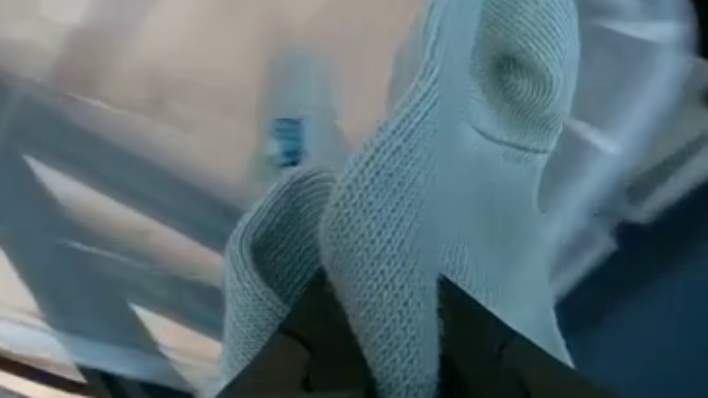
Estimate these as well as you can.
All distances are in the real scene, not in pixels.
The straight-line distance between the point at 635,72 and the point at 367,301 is 165 millimeters.
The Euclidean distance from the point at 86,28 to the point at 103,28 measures 9 millimeters.
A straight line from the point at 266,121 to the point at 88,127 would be 98 millimeters long.
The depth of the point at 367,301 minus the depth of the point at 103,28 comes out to -229 millimeters.
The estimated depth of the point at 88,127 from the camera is 336 millimeters.
